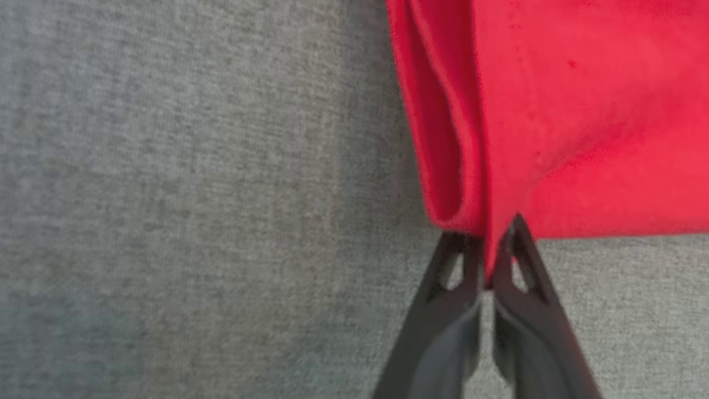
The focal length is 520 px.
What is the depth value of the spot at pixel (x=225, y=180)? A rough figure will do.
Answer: Around 11cm.
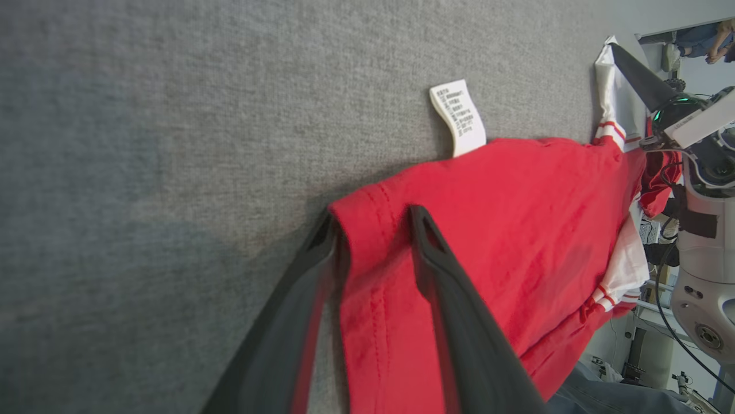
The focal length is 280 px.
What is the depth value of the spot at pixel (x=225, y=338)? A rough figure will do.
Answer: Around 8cm.
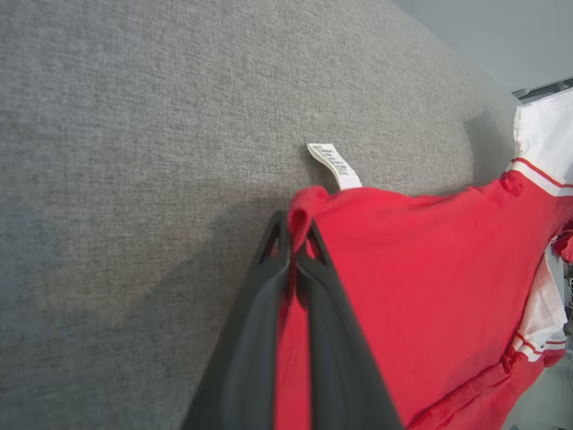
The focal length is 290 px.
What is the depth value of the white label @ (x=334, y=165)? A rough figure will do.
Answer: Around 15cm.
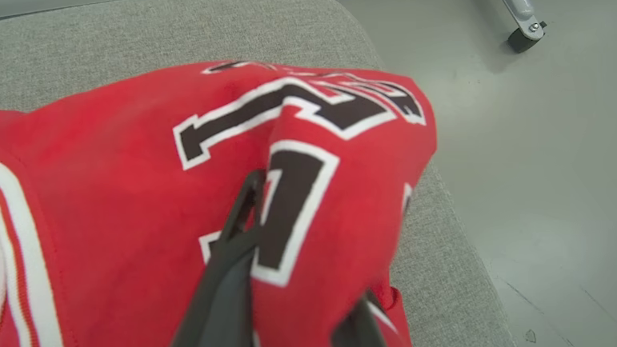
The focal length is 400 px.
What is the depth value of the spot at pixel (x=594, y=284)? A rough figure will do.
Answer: Around 70cm.
